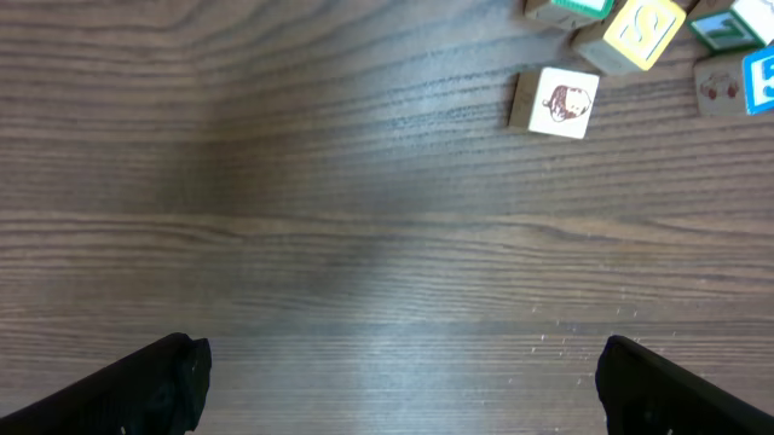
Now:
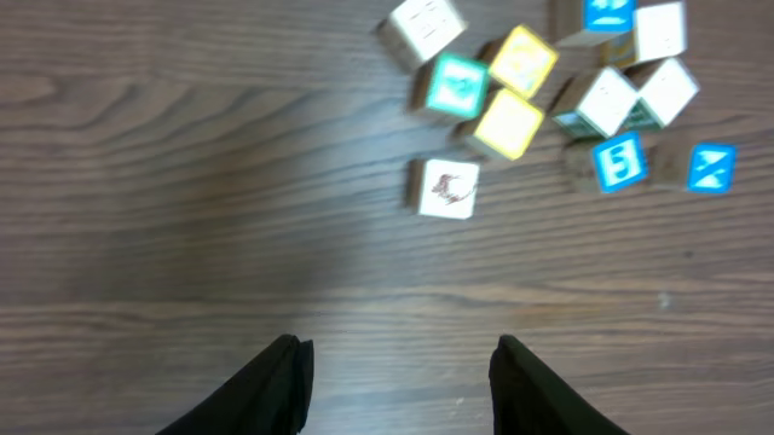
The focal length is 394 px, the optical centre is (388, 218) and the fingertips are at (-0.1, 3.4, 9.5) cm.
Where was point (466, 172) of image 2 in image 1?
[585, 84]
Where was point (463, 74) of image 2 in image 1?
out of view
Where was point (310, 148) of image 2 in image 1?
[407, 55]
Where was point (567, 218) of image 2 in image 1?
[686, 147]
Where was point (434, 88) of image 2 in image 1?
out of view
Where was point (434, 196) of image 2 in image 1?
[546, 111]
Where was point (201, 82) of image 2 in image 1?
out of view
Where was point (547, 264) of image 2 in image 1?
[655, 198]
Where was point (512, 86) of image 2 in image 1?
out of view
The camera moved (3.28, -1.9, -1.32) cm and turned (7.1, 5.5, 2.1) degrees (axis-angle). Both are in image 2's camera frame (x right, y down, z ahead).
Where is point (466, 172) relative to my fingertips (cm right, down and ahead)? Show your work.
In image 1: (585, 84)
Lens distortion: small
Corrected for the turn = (585, 84) rotated by (-7.1, -5.5, -2.1) degrees = (530, 135)
Disparity in x = 530 - 466 = 64 px
Pixels from centre = 530 - 388 = 142 px
Depth = (focal length · move right - pixels from centre · move ahead) / disparity = (394 · 3.28 - 142 · (-1.32)) / 64 = (1292.32 - (-187.44)) / 64 = 1479.76 / 64 = 23.1 cm
Right of the camera = (x - centre x) · depth / focal length = (466 - 388) · 23.1 / 394 = 4.6 cm
Down from the camera = (y - centre y) · depth / focal length = (172 - 218) · 23.1 / 394 = -2.7 cm
From the fingertips = (right, down, depth) - fingertips = (4.6, -2.7, 23.1) - (-0.1, 3.4, 9.5) = (4.7, -6.1, 13.6) cm
Would the fingertips close on that exact spot? no
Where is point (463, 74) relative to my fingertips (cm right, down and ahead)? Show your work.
In image 1: out of view, so can't triangulate
Depth ≈ 21.2 cm
Right of the camera = (x - centre x) · depth / focal length = (463 - 388) · 21.2 / 394 = 4.0 cm
Down from the camera = (y - centre y) · depth / focal length = (74 - 218) · 21.2 / 394 = -7.7 cm
From the fingertips = (right, down, depth) - fingertips = (4.0, -7.7, 21.2) - (-0.1, 3.4, 9.5) = (4.1, -11.1, 11.7) cm
Would the fingertips close on that exact spot? no
